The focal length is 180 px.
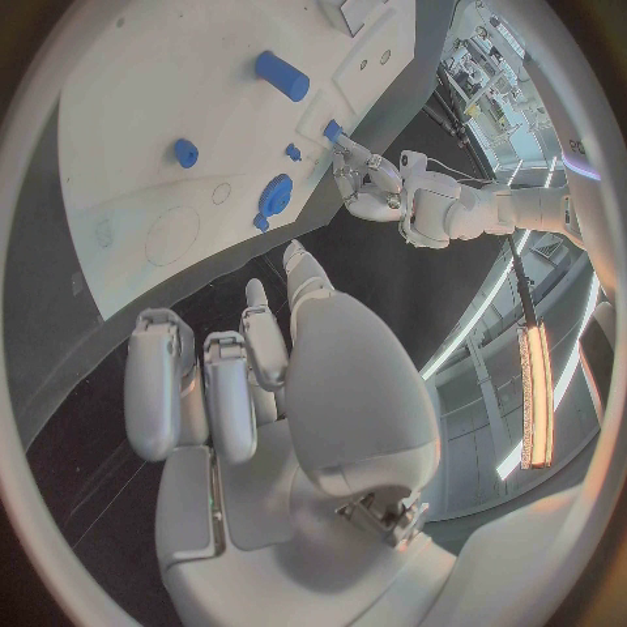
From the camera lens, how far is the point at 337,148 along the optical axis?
235mm

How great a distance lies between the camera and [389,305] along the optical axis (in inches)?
36.90

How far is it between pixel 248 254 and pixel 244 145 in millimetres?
223

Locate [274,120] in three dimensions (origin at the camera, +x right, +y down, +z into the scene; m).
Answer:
(-0.033, -0.156, 0.137)

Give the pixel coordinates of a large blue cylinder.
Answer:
(281, 73)

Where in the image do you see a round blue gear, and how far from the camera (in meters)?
(276,196), 0.231 meters

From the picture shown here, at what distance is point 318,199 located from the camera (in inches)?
16.84

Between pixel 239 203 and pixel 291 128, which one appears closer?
pixel 291 128

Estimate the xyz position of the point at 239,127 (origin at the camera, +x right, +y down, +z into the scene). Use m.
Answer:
(-0.058, -0.129, 0.114)

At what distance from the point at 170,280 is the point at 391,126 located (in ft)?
2.018

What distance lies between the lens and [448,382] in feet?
7.365

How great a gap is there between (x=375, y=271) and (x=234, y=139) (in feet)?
2.817

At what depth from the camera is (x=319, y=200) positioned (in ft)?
1.460

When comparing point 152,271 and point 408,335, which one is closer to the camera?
point 152,271

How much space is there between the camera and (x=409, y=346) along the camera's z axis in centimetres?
101.8

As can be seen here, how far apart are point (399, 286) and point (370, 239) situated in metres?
0.263

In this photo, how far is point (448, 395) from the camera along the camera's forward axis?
2196 mm

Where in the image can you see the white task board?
(144, 79)

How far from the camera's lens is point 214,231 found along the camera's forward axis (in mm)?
202

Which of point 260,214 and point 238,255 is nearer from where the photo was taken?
point 260,214
